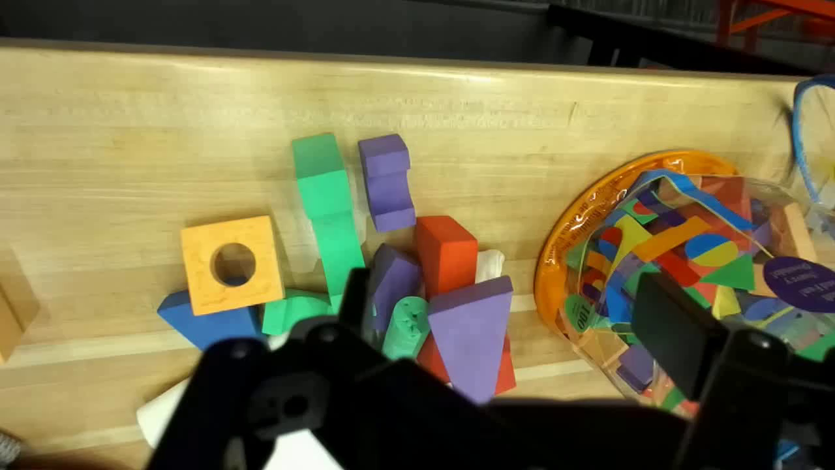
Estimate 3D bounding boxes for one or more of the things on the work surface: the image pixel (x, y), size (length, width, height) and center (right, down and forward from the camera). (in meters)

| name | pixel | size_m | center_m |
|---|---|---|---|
| purple curved block | [385, 161] | [0.082, 0.038, 0.050] | [-0.028, -0.049, 0.421] |

